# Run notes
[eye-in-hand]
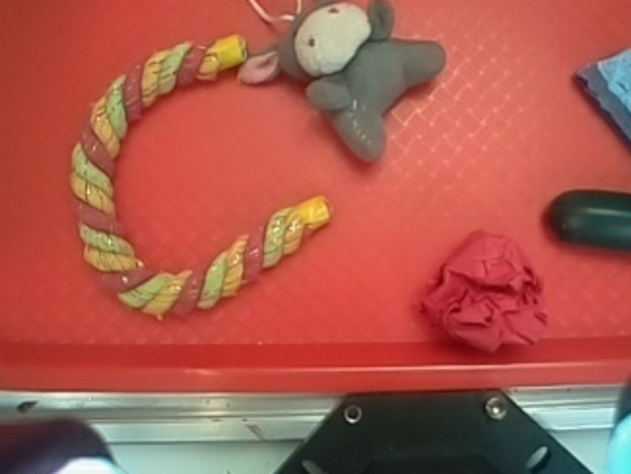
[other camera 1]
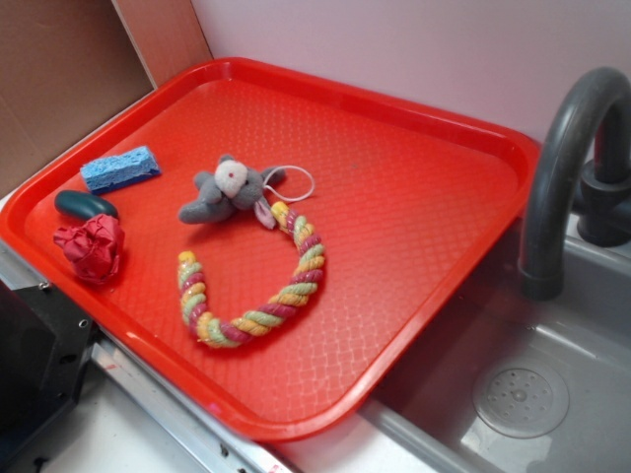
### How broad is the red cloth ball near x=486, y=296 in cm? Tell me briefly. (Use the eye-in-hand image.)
4.7 cm wide.

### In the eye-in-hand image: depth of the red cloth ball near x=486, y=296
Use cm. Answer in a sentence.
I'd say 25.9 cm.

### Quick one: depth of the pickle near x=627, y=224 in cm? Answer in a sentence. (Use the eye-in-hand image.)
It's about 28.0 cm away.

